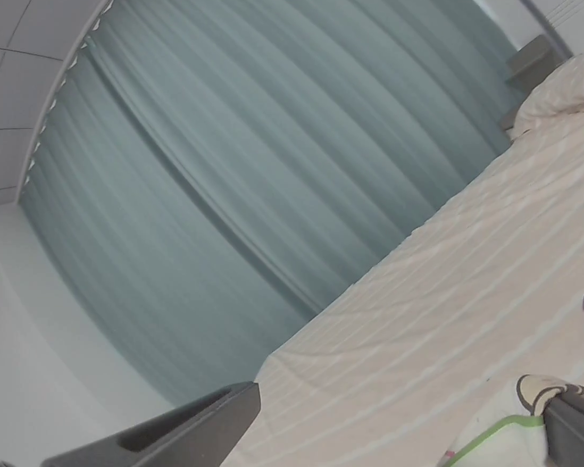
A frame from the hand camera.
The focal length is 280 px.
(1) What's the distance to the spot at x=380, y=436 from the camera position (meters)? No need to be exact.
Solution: 0.32 m.
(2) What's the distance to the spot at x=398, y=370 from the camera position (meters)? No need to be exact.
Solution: 0.41 m.
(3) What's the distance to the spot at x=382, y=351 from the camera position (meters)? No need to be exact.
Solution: 0.51 m.
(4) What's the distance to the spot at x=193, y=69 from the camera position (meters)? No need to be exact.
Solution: 1.42 m.
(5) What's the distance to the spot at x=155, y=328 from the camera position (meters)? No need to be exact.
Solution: 1.87 m.
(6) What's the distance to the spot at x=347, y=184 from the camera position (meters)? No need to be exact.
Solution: 1.30 m.
